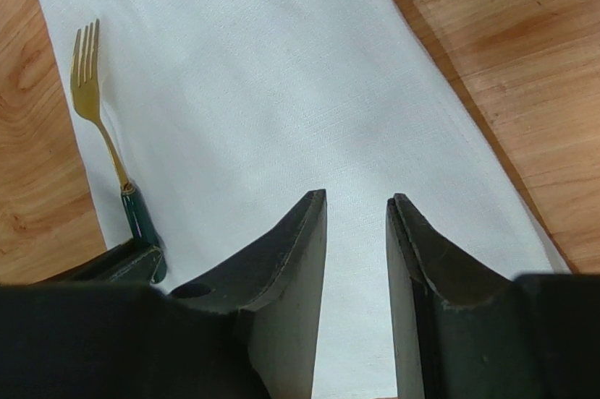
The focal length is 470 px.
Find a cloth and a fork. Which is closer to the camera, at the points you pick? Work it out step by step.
Cloth: at (279, 97), depth: about 23.0 cm
Fork: at (83, 74), depth: about 27.3 cm
Compare the depths: 23.0 < 27.3
Closer to the camera: cloth
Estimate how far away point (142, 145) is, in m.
0.289
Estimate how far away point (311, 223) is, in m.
0.112
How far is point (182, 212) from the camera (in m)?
0.307
